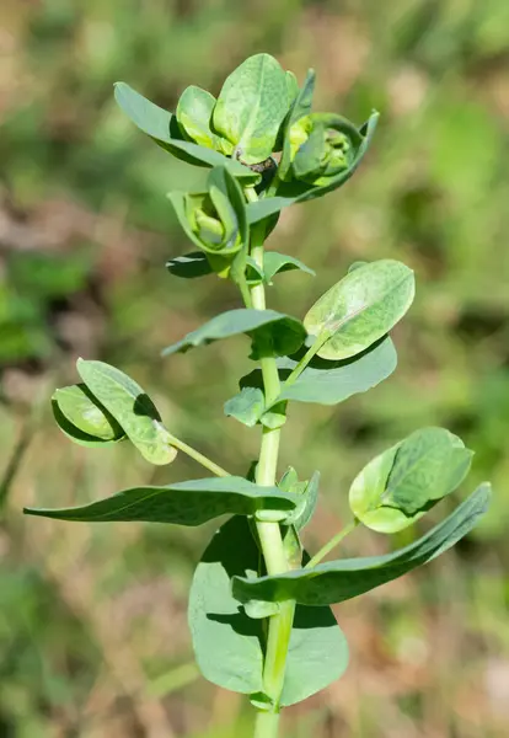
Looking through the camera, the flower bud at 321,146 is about 0.286 metres away.
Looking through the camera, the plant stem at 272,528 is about 0.299 metres away.
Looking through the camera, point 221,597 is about 0.321 metres away.
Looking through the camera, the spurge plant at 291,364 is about 0.316 metres away.
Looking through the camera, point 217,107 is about 0.306 metres away.
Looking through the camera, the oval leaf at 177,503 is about 0.290 metres away.
